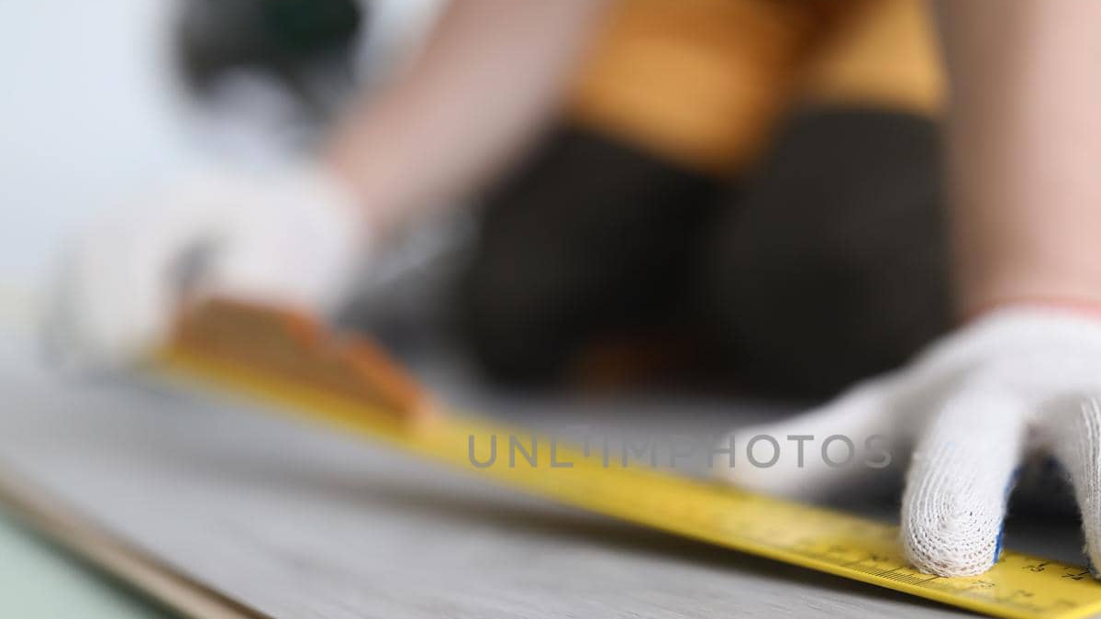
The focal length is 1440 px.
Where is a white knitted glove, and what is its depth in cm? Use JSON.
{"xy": [203, 248], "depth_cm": 63.5}
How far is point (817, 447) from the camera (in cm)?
39.9
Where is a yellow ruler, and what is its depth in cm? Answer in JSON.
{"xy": [628, 488], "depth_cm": 41.2}
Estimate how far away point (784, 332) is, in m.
0.619
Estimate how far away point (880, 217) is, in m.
0.572
